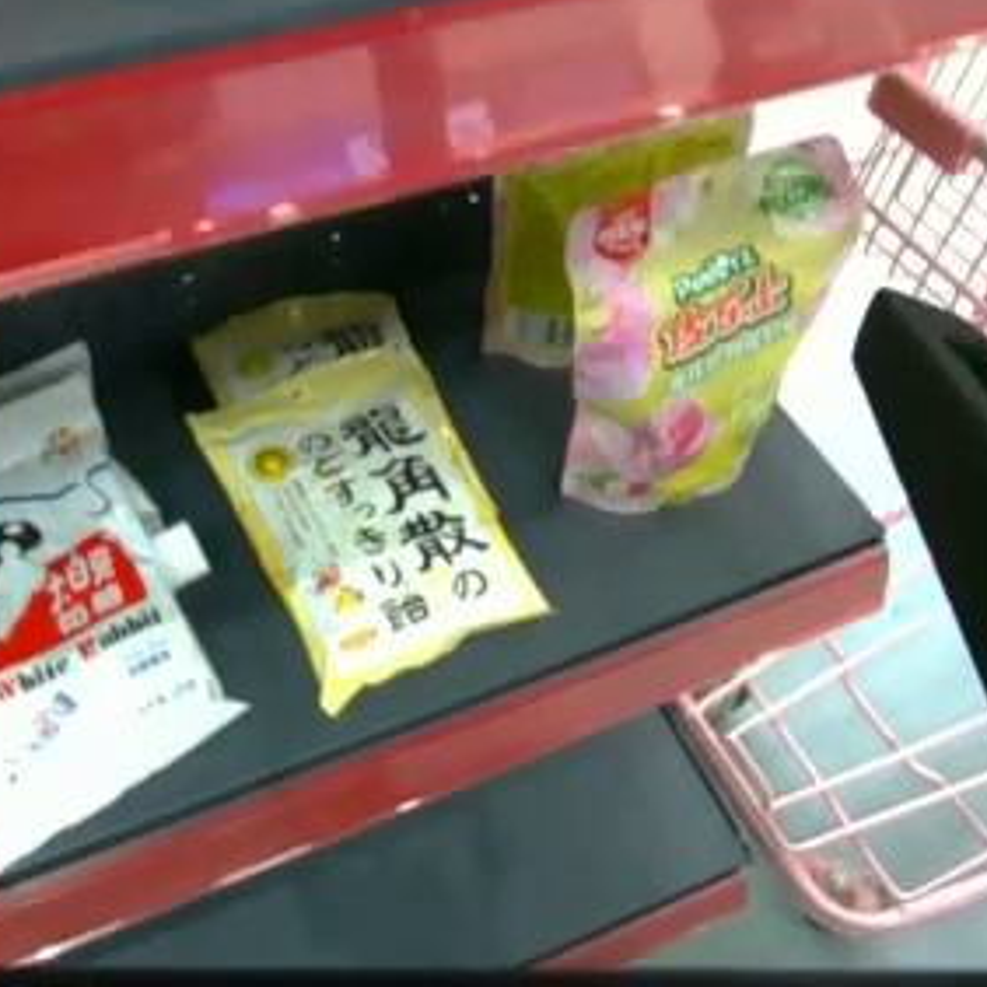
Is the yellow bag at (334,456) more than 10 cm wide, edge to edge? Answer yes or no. yes
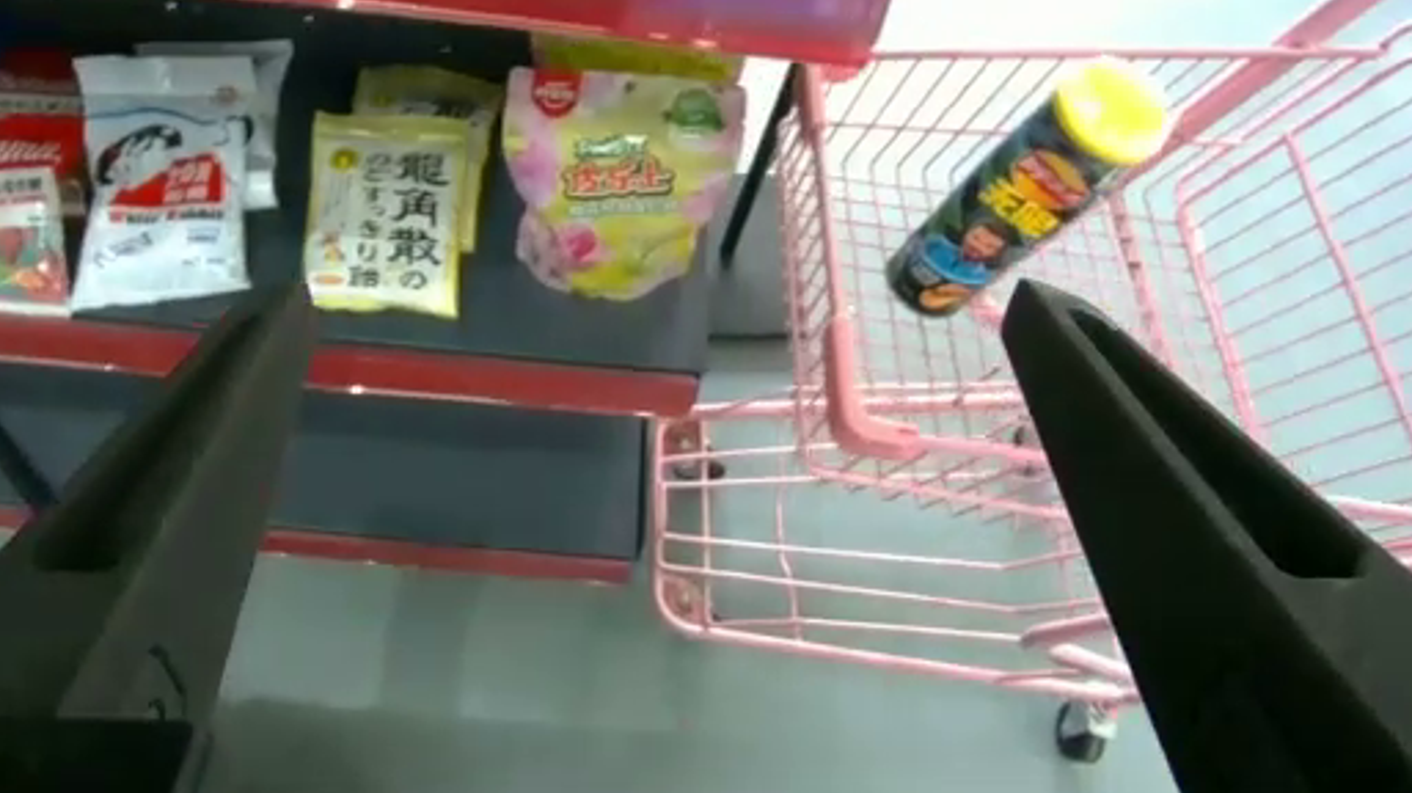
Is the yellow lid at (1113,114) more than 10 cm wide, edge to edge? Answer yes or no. no
